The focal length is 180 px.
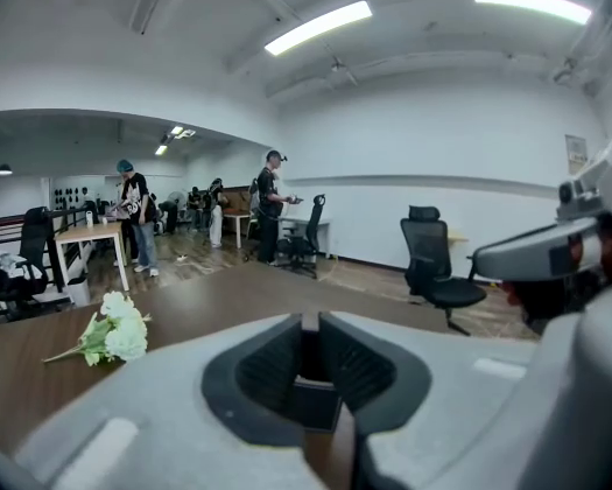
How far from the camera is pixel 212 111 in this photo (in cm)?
206.4

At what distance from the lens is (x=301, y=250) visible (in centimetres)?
239.3

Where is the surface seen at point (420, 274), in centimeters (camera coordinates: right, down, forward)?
(86.7, 24.0, 121.6)

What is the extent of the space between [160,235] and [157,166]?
7.627 feet

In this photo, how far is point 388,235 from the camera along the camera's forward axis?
104.57 inches

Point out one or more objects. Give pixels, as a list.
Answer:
- dark holder (317,398)

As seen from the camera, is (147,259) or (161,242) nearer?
(147,259)

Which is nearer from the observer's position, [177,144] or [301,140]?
[301,140]

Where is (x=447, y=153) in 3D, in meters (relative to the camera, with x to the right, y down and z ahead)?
(1.924, -1.194, 1.825)

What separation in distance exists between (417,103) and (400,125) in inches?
17.14

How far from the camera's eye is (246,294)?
57.9cm

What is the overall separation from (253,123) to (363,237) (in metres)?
2.854

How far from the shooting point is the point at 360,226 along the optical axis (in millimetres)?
2889

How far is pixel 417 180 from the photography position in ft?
7.241

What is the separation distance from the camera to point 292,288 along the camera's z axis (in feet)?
2.071

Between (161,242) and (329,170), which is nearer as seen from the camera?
(329,170)

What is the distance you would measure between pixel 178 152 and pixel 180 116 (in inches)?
166.13

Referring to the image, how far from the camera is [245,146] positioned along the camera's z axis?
3888mm
